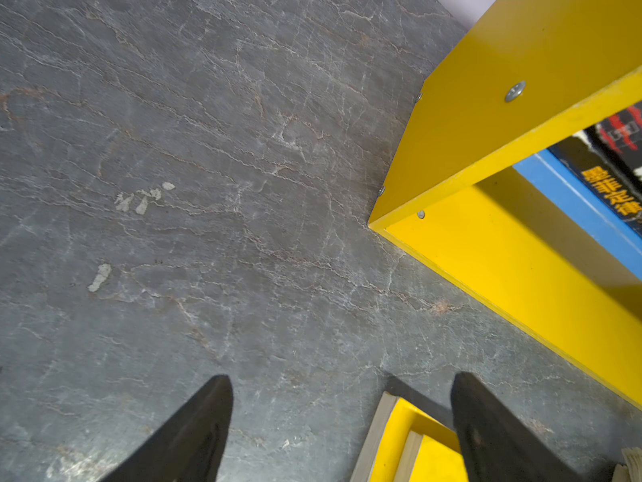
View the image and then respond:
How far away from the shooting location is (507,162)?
130 mm

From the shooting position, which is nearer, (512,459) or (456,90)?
(512,459)

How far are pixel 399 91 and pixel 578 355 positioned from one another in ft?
1.18

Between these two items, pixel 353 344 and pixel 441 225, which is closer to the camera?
pixel 353 344

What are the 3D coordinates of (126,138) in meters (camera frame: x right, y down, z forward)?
(-0.139, -0.069, 0.202)

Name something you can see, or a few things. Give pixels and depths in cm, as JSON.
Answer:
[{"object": "yellow books", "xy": [401, 438], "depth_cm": 20.5}]

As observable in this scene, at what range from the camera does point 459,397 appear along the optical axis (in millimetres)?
87

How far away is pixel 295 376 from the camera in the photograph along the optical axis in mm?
207

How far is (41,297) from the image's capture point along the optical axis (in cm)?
17.0

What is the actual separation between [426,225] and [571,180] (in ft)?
0.45

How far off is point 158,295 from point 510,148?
0.22 meters

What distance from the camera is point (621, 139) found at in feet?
0.35

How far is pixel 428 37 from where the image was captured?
1.119ft

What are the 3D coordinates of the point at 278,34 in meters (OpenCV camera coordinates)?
(-0.041, -0.187, 0.263)

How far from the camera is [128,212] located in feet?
0.64

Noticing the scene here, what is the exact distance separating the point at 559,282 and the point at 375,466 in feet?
1.00

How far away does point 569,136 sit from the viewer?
4.53 inches

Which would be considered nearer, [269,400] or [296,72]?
[269,400]
